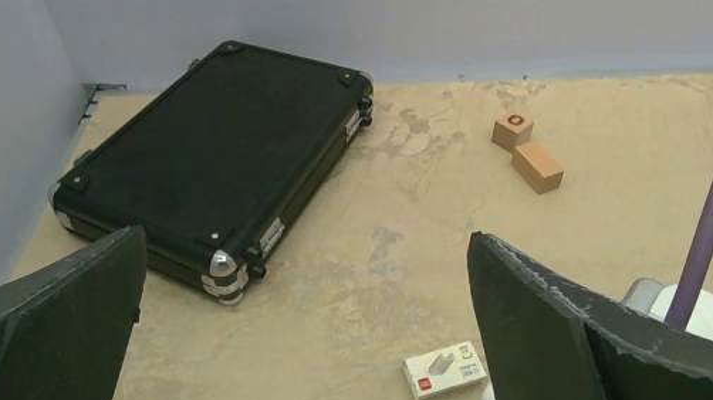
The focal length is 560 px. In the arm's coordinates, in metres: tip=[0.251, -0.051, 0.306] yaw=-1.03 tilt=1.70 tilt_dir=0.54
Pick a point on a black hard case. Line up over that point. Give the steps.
Black hard case: at (222, 163)
Spot straight below the gripper: below the picture
Error right in the picture ~ -0.109 m
Error up in the picture ~ 0.289 m
Picture right, in the arm's axes = (cos(yaw), sin(yaw)) = (cos(-1.03), sin(-1.03)) = (0.515, -0.857)
Picture up, in the arm's axes = (-sin(yaw), cos(yaw)) = (0.857, 0.515)
Move = error right * picture right + error up * picture up = -0.109 * (0.515, -0.857) + 0.289 * (0.857, 0.515) = (0.192, 0.242) m
Goal = tip + move = (0.251, -0.051) + (0.192, 0.242) = (0.443, 0.191) m
Distance to move = sqrt(0.192**2 + 0.242**2) = 0.309 m
Lined up before the move (within 0.02 m)? 0.309 >= 0.02, so no
